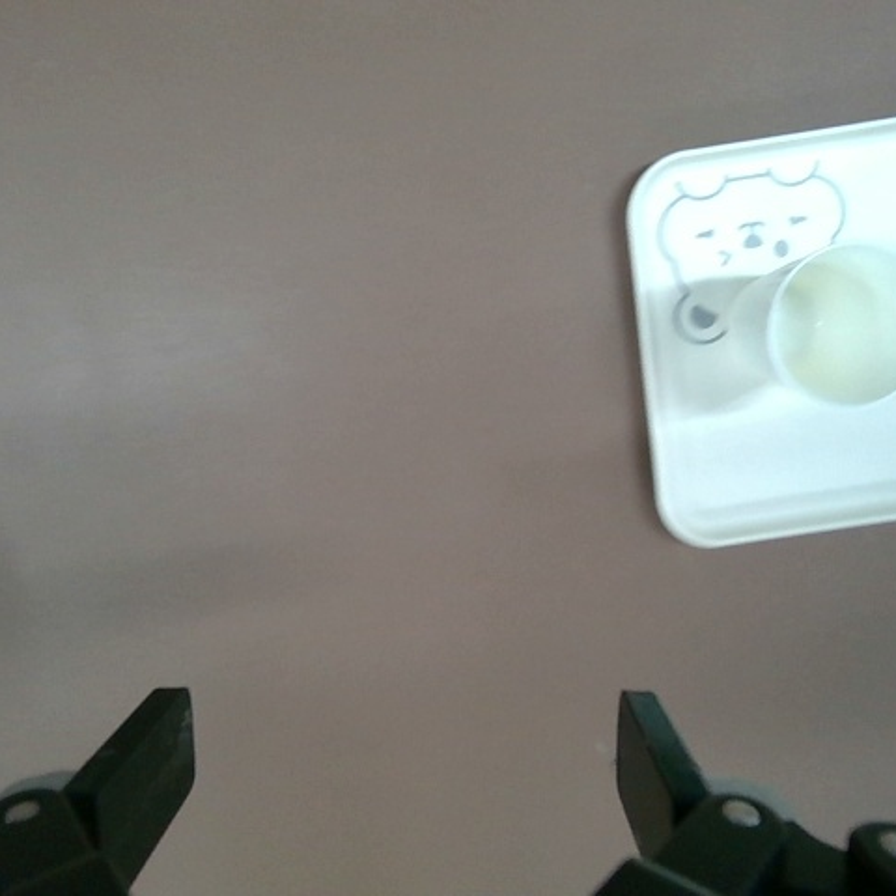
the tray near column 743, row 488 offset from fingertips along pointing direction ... 263 millimetres.
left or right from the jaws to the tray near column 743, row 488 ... Right.
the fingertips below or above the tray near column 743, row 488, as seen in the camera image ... Below.
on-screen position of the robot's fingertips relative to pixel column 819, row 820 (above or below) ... Above.
